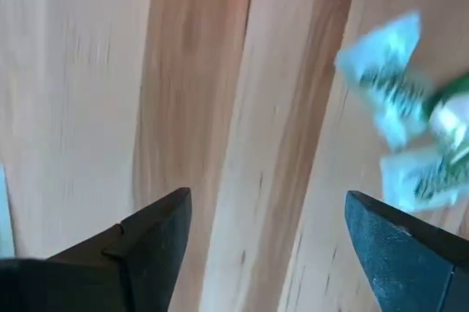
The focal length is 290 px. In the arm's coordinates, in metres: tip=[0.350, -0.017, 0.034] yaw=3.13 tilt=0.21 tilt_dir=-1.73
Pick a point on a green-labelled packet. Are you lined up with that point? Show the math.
Green-labelled packet: at (393, 87)
Spot straight below the gripper: (265, 183)
Gap right in the picture ~ 0.059 m
Gap up in the picture ~ 0.048 m
Picture right, in the arm's axes = (cos(yaw), sin(yaw)) = (cos(3.13), sin(3.13)) = (-1.000, 0.012)
Picture up, in the arm's axes = (-sin(yaw), cos(yaw)) = (-0.012, -1.000)
Move = gap right * picture right + gap up * picture up = 0.059 * (-1.000, 0.012) + 0.048 * (-0.012, -1.000) = (-0.060, -0.047) m
Goal = tip + move = (0.350, -0.017) + (-0.060, -0.047) = (0.290, -0.064) m
Length of the move = sqrt((-0.060)**2 + (-0.047)**2) = 0.076 m
Lined up (within 0.02 m)? 0.076 >= 0.02, so no
